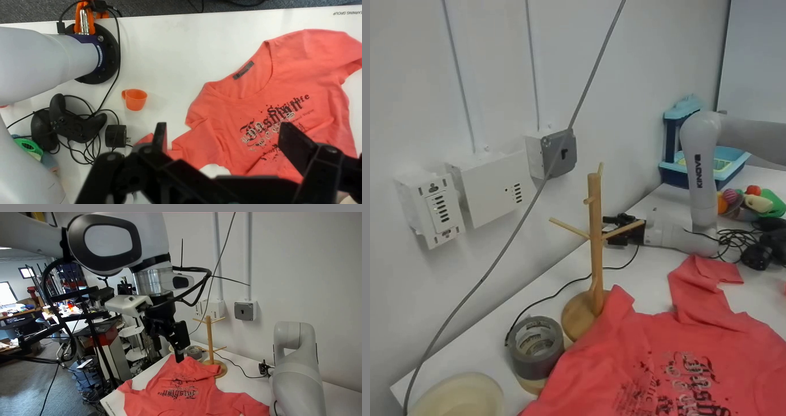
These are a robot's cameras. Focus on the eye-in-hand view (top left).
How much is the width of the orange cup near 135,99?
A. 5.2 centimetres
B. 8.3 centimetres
A

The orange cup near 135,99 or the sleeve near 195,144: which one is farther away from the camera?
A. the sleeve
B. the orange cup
A

